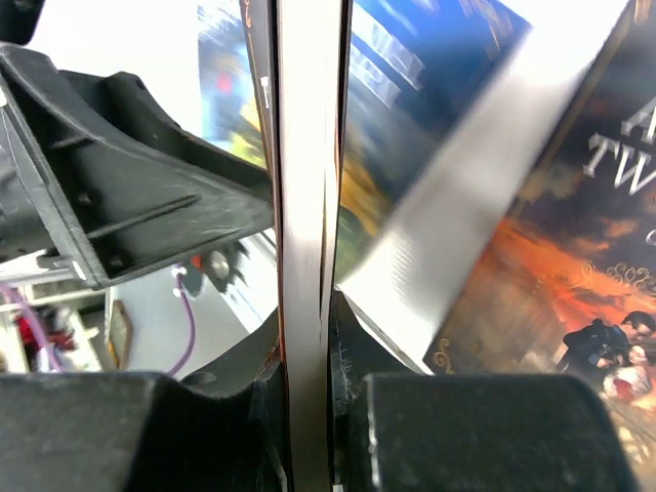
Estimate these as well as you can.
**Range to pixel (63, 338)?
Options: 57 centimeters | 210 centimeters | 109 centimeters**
210 centimeters

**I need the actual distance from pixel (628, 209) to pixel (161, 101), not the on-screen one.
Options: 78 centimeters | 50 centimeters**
50 centimeters

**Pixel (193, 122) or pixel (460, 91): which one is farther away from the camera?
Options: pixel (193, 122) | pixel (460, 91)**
pixel (193, 122)

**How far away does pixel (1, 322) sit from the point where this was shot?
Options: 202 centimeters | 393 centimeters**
202 centimeters

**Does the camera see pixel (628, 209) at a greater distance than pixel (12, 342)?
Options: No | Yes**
No

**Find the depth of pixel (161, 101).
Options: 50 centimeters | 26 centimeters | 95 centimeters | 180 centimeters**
50 centimeters

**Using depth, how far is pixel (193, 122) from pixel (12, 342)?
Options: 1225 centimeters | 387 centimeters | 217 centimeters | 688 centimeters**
217 centimeters

